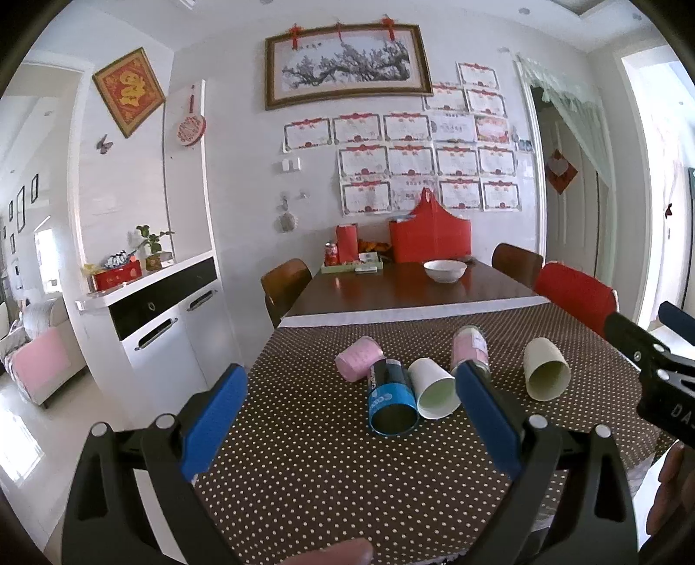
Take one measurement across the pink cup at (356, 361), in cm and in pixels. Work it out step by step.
True size ~ 8.5 cm
Edges: (340, 374), (378, 345)
Apparent size = sqrt((378 - 340)**2 + (374 - 345)**2) = 48 px
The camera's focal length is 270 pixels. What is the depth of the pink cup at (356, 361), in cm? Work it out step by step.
Depth = focal length * true size / apparent size = 270 * 8.5 / 48 = 47.8 cm
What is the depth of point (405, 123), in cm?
128.2
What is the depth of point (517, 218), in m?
1.411
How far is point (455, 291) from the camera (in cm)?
85.6
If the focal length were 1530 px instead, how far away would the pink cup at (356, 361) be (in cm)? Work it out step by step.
Depth = focal length * true size / apparent size = 1530 * 8.5 / 48 = 270.9 cm
